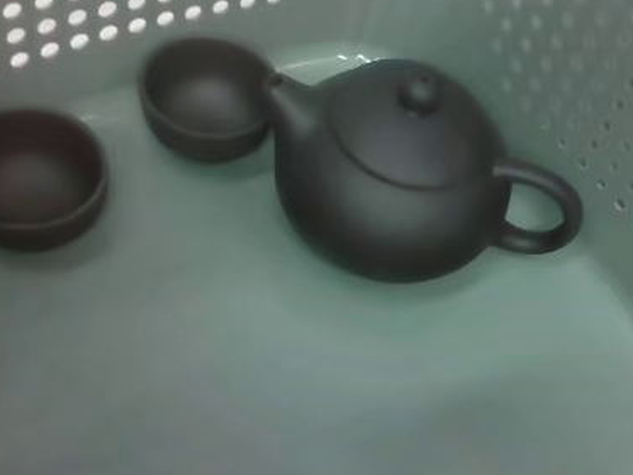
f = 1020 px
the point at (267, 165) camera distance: 0.377 m
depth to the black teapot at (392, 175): 0.327 m
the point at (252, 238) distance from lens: 0.354 m
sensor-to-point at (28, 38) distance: 0.339 m
